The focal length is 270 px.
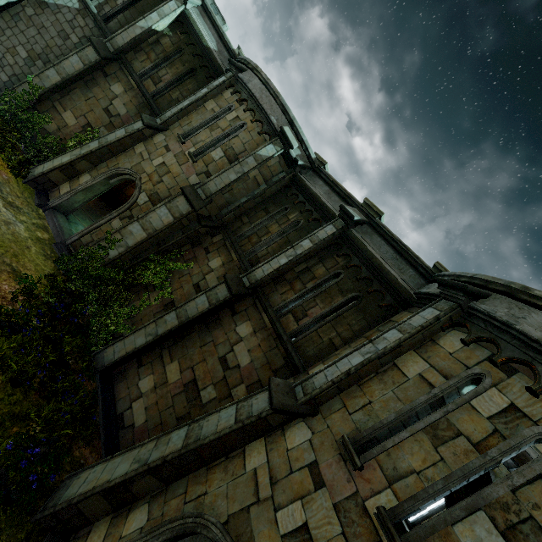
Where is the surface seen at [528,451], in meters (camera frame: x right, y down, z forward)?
(7.45, 5.23, 7.83)

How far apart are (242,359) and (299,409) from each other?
3162 mm

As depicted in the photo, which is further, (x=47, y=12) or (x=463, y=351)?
(x=47, y=12)

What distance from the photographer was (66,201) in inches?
436

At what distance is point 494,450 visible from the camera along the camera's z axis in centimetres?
369

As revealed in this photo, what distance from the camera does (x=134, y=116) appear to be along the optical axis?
12852 mm

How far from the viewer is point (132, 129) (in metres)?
11.2

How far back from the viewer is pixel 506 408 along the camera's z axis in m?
3.96

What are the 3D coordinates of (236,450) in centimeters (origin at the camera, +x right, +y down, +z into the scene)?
(-70, 368, 555)

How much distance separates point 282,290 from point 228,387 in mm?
3372

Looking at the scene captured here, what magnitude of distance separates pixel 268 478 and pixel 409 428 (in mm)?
2568

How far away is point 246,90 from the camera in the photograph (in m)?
11.0

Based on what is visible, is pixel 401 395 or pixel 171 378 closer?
pixel 401 395

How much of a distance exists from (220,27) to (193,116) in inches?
189

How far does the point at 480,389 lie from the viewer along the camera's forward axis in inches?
167

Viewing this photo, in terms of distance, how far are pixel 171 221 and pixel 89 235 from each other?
338cm

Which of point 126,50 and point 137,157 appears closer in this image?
point 137,157

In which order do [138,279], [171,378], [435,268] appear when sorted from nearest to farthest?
[435,268], [171,378], [138,279]

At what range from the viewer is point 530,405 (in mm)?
3865

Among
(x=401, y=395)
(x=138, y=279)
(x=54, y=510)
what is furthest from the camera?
(x=138, y=279)

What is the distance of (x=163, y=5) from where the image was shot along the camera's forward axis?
1193cm

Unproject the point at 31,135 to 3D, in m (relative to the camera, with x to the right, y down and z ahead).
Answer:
(-10.62, -6.03, 12.03)

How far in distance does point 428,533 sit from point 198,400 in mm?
6014
